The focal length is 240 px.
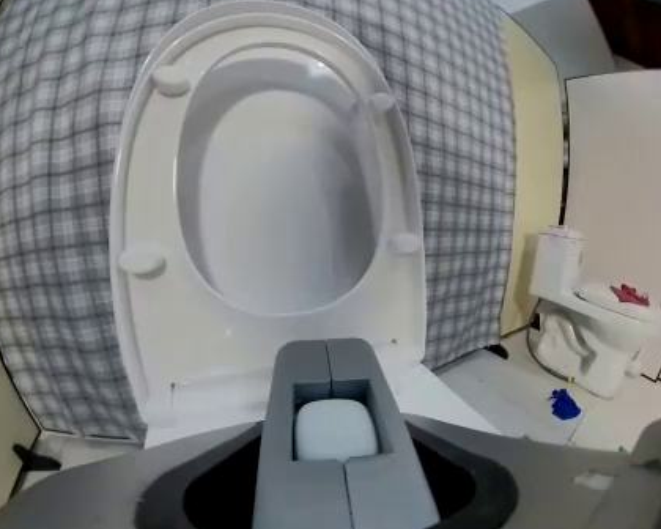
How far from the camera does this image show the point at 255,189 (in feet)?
0.907

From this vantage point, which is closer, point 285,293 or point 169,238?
point 169,238

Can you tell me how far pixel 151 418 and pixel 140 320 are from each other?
4.13 inches

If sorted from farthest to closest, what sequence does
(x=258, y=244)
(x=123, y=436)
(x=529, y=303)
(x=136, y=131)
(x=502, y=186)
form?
1. (x=529, y=303)
2. (x=502, y=186)
3. (x=123, y=436)
4. (x=258, y=244)
5. (x=136, y=131)

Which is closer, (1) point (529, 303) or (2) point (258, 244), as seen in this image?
(2) point (258, 244)

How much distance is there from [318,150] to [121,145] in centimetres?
23.1

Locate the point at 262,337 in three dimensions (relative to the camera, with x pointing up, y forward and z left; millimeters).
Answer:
(-76, 233, 71)

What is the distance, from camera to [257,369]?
0.236 meters

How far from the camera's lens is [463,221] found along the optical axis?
2.473ft

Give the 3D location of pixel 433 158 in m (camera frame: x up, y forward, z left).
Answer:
(0.314, 0.649, -0.301)

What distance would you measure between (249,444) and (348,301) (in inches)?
8.16

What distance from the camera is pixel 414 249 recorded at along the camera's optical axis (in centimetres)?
29.7

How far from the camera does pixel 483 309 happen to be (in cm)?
91.7

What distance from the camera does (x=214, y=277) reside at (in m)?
0.255

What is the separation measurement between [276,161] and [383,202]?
14.2 cm

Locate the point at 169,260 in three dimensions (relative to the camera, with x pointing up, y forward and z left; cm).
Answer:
(0.6, 19.3, 14.9)

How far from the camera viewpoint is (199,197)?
0.241 m

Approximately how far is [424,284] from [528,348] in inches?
47.86

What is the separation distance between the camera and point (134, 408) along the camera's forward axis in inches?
16.62

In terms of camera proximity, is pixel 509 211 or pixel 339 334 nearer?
pixel 339 334

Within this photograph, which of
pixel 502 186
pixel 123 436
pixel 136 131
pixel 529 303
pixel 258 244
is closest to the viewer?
pixel 136 131

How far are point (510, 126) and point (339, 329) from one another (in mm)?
1124

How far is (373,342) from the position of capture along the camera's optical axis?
300 millimetres
